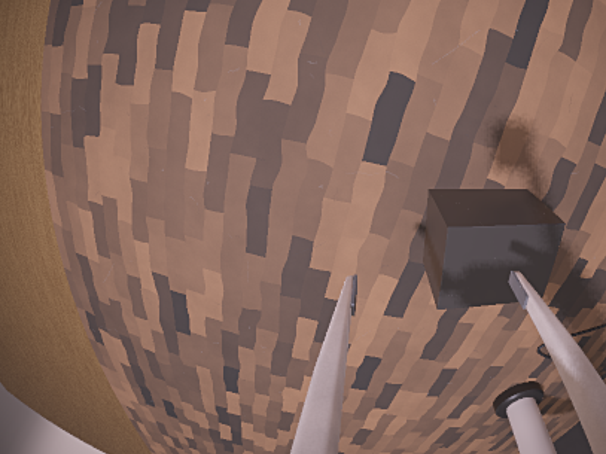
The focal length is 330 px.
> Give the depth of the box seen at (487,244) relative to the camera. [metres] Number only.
0.207
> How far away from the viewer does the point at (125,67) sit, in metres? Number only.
0.259
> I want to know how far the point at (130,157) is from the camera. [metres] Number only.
0.302
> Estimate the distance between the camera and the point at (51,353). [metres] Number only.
1.912
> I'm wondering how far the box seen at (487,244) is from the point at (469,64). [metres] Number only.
0.146
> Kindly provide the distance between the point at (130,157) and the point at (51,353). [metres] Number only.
2.652
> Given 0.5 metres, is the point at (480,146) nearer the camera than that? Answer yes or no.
yes
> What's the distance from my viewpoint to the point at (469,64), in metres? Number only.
0.213
